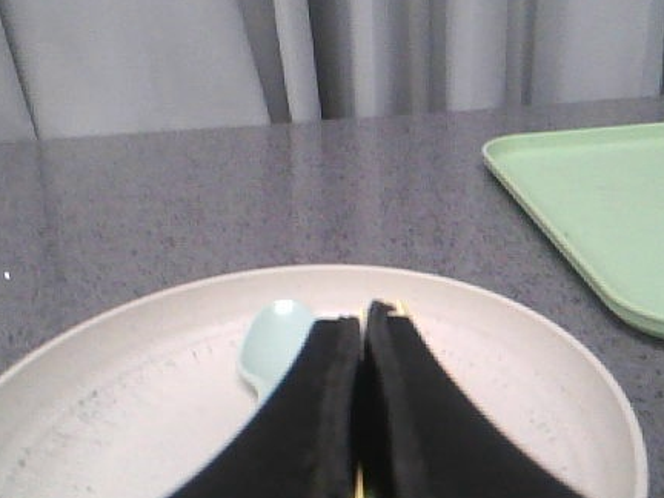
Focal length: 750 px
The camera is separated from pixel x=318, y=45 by 25.0 in.
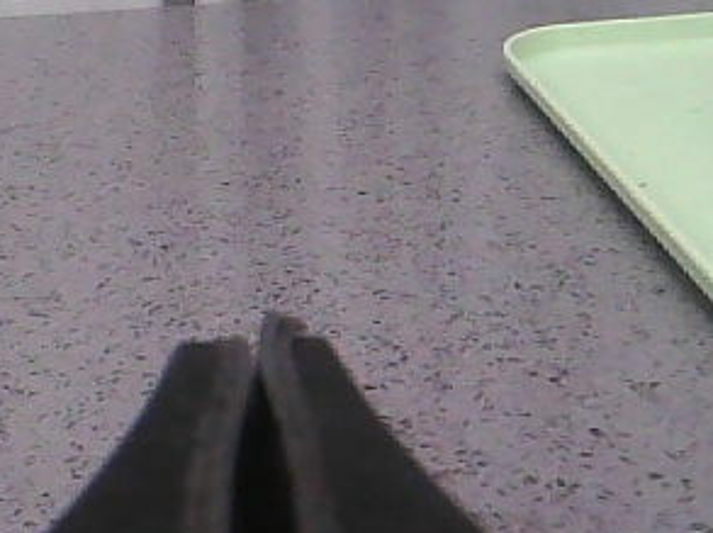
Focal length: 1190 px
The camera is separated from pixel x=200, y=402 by 4.1 in.
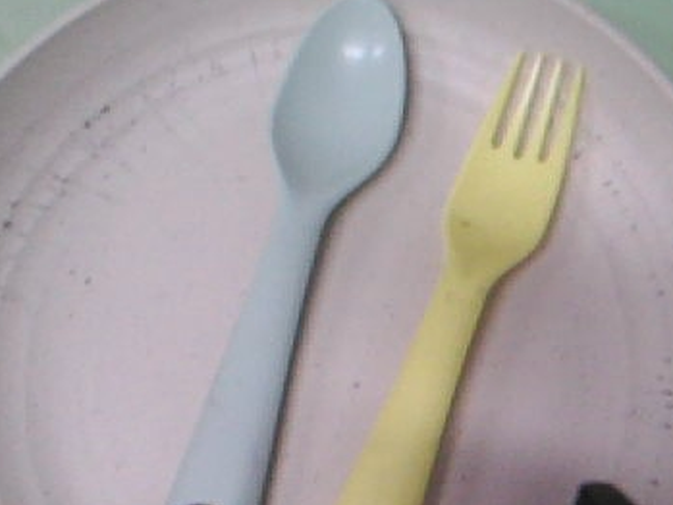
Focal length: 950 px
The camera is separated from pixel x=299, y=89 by 9.8 in.
